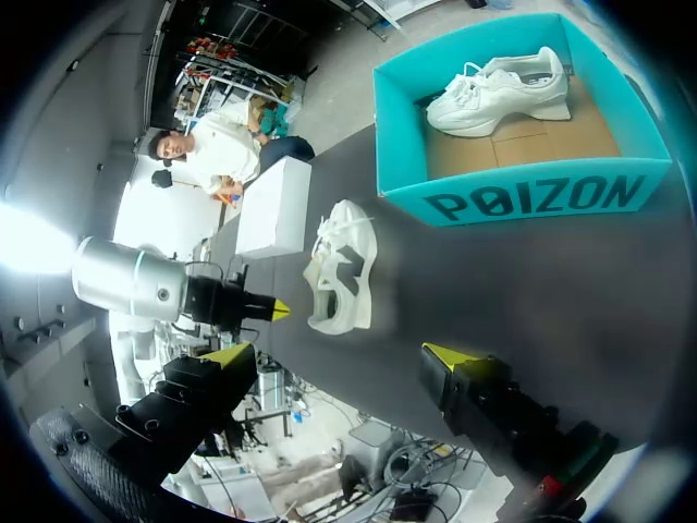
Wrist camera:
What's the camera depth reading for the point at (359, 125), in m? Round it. 1.7
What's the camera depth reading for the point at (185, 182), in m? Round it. 3.8
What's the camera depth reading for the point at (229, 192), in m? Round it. 1.6
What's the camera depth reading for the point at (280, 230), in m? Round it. 0.6
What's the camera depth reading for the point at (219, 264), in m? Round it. 1.5
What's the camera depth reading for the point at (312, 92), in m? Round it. 2.5
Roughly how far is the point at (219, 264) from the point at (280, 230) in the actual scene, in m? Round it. 1.1
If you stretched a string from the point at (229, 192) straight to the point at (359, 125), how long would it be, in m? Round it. 1.2
